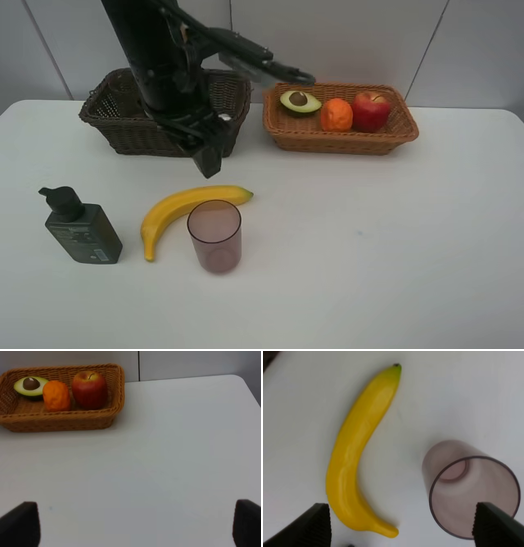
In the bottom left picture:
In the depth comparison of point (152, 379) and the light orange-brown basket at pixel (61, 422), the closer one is the light orange-brown basket at pixel (61, 422).
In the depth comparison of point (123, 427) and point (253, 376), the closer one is point (123, 427).
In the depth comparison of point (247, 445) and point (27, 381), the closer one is point (247, 445).
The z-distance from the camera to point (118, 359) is 61.9 cm.
